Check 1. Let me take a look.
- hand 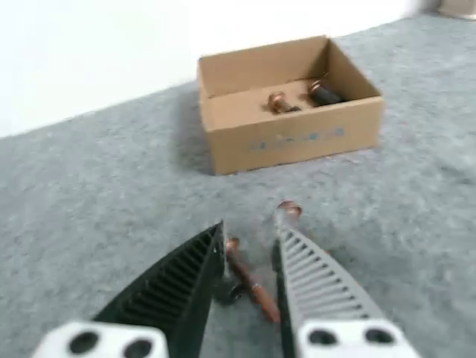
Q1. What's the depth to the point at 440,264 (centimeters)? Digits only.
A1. 22.0

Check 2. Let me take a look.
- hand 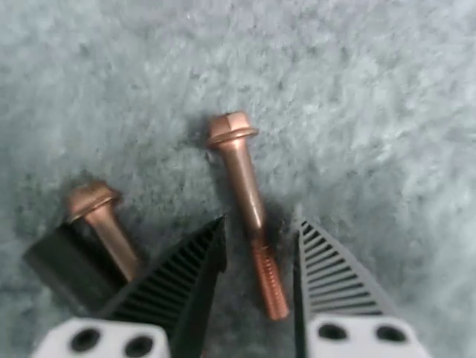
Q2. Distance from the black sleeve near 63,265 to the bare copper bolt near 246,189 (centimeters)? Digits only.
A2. 6.6

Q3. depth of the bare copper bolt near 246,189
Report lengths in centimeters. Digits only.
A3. 11.9

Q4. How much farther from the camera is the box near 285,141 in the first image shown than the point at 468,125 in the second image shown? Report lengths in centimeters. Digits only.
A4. 16.4

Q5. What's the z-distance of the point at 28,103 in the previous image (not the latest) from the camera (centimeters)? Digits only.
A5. 40.3

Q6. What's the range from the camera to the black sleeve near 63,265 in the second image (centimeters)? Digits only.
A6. 11.1

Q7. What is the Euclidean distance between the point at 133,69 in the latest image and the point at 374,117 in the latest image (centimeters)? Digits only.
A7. 9.5

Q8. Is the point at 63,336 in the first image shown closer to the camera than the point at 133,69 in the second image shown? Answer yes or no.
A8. Yes

